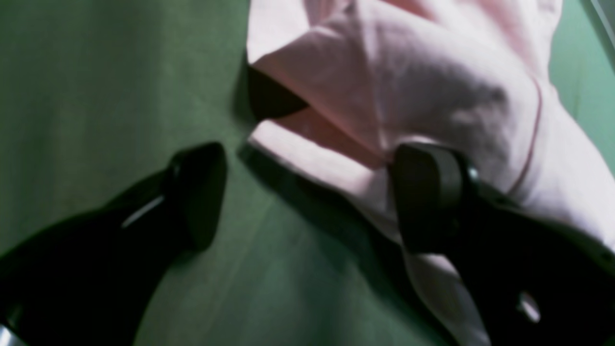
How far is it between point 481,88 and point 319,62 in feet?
0.17

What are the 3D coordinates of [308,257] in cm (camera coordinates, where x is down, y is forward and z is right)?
(3.9, 12.4, -0.2)

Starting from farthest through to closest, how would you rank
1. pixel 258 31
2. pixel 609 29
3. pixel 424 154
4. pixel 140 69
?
1. pixel 609 29
2. pixel 258 31
3. pixel 140 69
4. pixel 424 154

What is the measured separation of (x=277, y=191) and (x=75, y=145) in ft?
0.25

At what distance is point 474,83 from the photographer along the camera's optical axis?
80 mm

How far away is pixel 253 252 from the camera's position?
0.11 metres

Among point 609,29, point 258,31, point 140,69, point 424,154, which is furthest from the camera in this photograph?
point 609,29

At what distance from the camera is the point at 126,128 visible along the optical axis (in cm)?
9.9

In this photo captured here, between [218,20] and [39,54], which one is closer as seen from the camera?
[39,54]

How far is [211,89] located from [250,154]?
0.107 ft

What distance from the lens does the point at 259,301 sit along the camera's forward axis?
0.11 meters

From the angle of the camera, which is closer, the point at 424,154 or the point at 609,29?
the point at 424,154

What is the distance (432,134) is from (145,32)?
0.12 metres

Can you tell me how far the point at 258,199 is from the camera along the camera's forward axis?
0.384 feet

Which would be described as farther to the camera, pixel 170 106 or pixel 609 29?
pixel 609 29

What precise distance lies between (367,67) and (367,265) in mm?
97

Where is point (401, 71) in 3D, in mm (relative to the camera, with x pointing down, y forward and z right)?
(-34, 84, 29)

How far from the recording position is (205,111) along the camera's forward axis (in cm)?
11.1

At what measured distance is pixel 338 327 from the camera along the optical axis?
12.6 centimetres

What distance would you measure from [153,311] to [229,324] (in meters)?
0.03

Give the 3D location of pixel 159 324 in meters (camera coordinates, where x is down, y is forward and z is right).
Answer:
(0.056, 0.098, -0.058)

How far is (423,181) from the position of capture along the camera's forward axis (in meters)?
0.08

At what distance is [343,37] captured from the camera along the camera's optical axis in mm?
85
